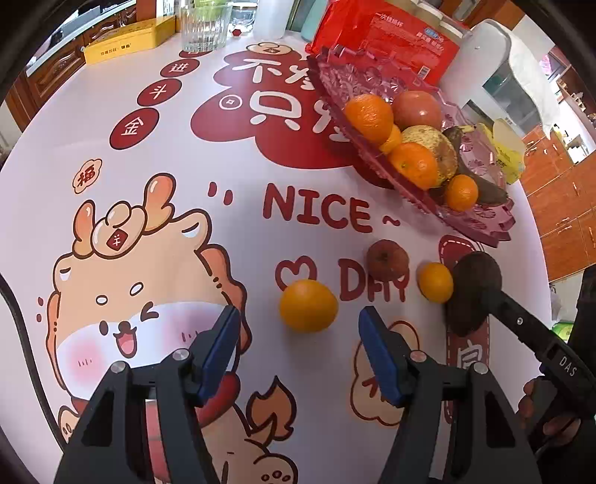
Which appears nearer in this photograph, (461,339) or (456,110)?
(461,339)

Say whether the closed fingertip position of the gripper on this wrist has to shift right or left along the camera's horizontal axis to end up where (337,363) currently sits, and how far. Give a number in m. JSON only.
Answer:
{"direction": "right", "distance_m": 0.029}

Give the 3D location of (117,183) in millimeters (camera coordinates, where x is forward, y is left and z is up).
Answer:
(144, 151, 58)

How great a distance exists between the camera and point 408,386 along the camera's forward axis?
62 millimetres

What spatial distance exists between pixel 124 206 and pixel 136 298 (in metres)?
0.07

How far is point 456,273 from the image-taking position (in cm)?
16.9

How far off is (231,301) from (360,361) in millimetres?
102

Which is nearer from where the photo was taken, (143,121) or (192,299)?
(192,299)

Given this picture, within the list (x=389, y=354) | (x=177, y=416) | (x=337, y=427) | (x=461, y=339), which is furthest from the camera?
(x=461, y=339)

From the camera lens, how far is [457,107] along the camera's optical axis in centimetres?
22.4

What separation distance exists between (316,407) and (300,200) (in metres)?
0.16

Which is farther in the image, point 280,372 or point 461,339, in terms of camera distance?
point 461,339

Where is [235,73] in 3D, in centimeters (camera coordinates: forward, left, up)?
(22.1, 7.9, 23.1)

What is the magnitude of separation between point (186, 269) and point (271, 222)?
70 millimetres

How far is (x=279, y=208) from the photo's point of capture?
172mm

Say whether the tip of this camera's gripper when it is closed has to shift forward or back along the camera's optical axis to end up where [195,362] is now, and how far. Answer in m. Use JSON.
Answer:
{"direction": "back", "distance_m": 0.058}

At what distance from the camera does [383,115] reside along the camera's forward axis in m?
0.14

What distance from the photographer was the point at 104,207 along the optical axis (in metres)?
0.14

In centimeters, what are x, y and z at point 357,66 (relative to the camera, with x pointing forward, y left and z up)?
(20.5, -7.5, 22.9)

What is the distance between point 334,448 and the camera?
12.3 centimetres

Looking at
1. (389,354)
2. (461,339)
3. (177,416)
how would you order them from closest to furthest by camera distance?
(177,416) < (389,354) < (461,339)

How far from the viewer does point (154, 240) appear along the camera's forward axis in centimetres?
14.1

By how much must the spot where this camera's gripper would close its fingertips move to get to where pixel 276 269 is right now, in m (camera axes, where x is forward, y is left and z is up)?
(0.026, 0.013, 0.023)

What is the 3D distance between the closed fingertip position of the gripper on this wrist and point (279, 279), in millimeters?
32

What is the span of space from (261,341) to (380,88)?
32.2 cm

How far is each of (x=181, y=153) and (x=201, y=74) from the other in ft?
0.49

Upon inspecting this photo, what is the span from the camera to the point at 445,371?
2.62 inches
